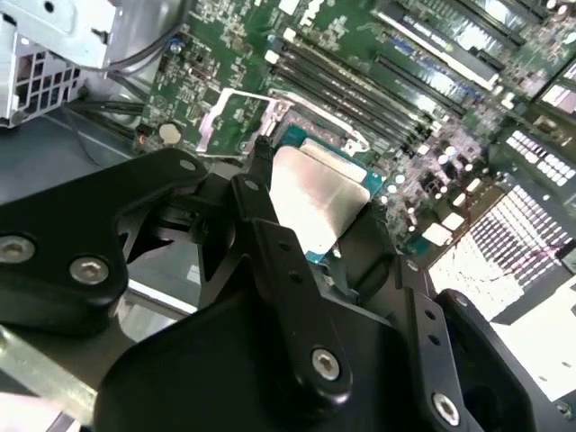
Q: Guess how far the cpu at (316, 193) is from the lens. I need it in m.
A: Roughly 0.145 meters from the viewpoint.
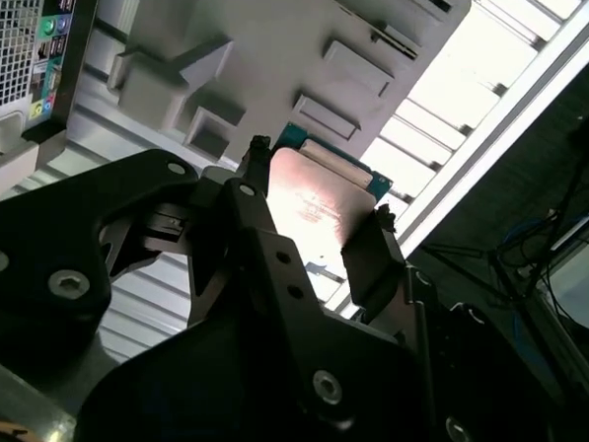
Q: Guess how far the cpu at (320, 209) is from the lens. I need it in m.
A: Roughly 0.147 meters from the viewpoint.
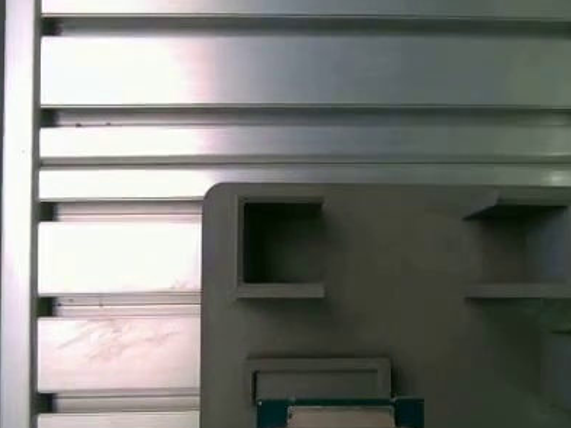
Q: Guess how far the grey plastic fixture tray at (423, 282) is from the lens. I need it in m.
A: Roughly 0.236 meters from the viewpoint.
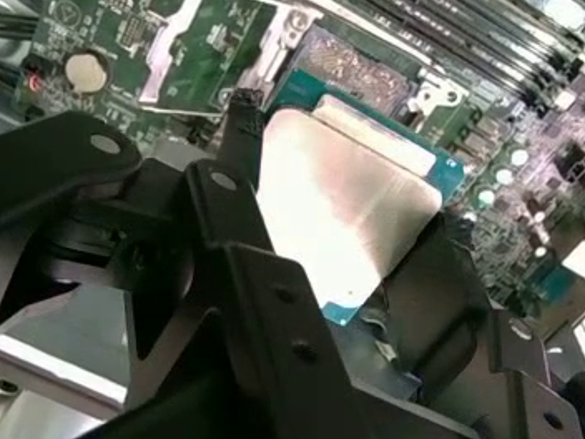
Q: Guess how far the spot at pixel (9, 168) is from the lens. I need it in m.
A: Roughly 0.089 meters from the viewpoint.
